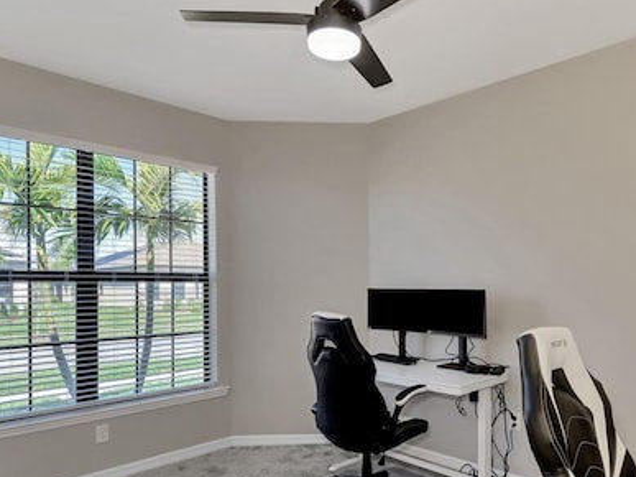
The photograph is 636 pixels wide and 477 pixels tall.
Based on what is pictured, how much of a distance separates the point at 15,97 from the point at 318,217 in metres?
2.07

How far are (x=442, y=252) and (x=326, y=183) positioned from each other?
1190 mm

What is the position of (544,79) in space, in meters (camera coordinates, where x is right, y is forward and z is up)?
(1.43, 2.91, 0.99)

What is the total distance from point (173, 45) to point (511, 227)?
2.29 metres

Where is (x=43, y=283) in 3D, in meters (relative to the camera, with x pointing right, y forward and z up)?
(-1.71, 3.33, -0.31)

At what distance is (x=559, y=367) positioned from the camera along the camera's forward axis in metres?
1.48

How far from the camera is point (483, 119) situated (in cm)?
324

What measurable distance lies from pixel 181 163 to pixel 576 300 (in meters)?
2.98

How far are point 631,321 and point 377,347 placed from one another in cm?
198

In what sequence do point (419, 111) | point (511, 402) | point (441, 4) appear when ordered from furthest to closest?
point (419, 111) > point (511, 402) > point (441, 4)

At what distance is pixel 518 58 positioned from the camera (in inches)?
111

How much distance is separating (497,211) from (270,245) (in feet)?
6.14

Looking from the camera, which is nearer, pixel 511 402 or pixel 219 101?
pixel 511 402

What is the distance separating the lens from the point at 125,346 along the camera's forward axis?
11.9ft

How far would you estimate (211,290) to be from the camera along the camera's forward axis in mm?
4019

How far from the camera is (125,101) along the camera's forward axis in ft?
12.2

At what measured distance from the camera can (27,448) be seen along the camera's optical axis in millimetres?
3116

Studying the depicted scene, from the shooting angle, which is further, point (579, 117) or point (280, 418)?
point (280, 418)

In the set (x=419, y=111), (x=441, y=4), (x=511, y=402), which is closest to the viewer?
(x=441, y=4)

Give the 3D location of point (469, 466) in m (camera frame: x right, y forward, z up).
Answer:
(1.05, 3.09, -1.59)

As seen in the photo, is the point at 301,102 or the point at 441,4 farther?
the point at 301,102

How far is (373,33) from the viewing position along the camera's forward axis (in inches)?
104

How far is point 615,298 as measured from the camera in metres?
2.46
